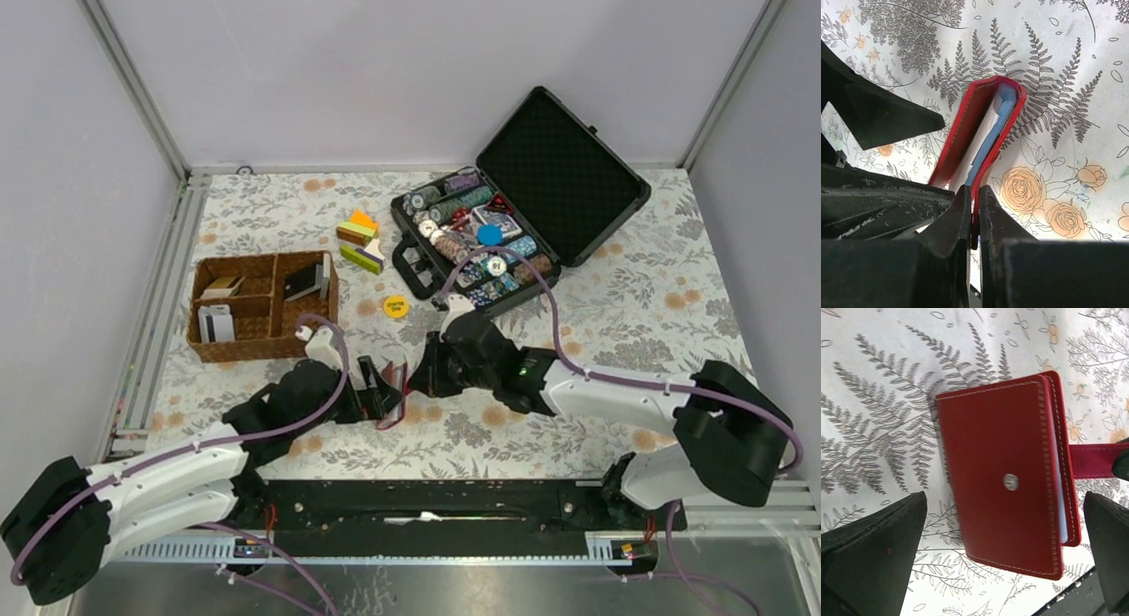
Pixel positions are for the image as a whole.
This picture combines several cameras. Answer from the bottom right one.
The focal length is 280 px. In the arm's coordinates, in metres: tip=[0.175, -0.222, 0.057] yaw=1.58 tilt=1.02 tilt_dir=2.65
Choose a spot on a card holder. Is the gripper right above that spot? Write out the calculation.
Card holder: at (999, 481)
Where the gripper would land: (1002, 498)
Error right in the image ≈ -0.001 m
Error up in the image ≈ 0.009 m
Image right, in the arm's axes = (cos(yaw), sin(yaw)) = (cos(1.58), sin(1.58)) = (-0.009, 1.000)
Image up, in the arm's axes = (-sin(yaw), cos(yaw)) = (-1.000, -0.009)
Move = error right * image right + error up * image up = -0.001 * (-0.009, 1.000) + 0.009 * (-1.000, -0.009) = (-0.009, -0.001) m
Goal = tip + move = (0.175, -0.222) + (-0.009, -0.001) = (0.166, -0.223) m
Length of the move = sqrt((-0.009)^2 + (-0.001)^2) = 0.009 m
Lined up (within 0.02 m)? 0.009 < 0.02, so yes
